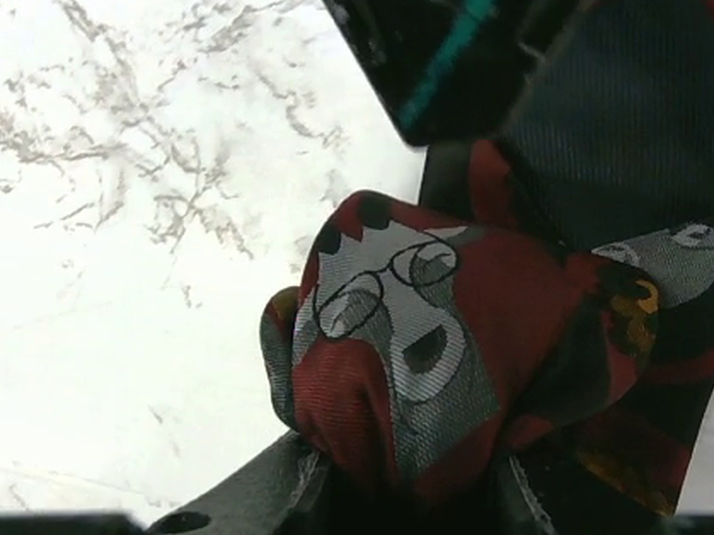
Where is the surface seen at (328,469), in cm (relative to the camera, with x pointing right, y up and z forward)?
(-0.4, -2.9, 9.4)

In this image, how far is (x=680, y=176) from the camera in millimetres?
136

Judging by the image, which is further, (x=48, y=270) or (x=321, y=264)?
(x=48, y=270)

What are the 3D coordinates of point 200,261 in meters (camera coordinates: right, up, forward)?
(-0.041, 0.001, 0.184)

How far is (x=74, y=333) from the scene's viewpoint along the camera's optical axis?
201 millimetres

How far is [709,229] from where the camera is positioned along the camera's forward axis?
0.134 meters

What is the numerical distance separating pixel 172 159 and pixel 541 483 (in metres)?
0.134

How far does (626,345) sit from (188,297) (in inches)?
4.71

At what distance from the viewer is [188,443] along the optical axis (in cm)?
19.5

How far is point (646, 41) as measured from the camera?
0.441ft

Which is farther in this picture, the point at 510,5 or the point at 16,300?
the point at 16,300

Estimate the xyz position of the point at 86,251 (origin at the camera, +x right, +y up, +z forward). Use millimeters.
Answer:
(-75, 4, 195)

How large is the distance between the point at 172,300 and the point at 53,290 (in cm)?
3.9

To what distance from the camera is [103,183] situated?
190 millimetres

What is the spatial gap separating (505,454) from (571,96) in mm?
83

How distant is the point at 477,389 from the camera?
0.311ft

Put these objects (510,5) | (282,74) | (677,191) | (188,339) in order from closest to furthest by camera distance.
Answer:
(510,5) < (677,191) < (282,74) < (188,339)

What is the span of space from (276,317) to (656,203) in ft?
0.276

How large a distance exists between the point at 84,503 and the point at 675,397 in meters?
0.175

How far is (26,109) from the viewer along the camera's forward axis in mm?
194

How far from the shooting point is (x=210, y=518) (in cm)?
6.8

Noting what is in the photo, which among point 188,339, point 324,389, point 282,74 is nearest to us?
point 324,389

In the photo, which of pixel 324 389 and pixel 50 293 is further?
pixel 50 293
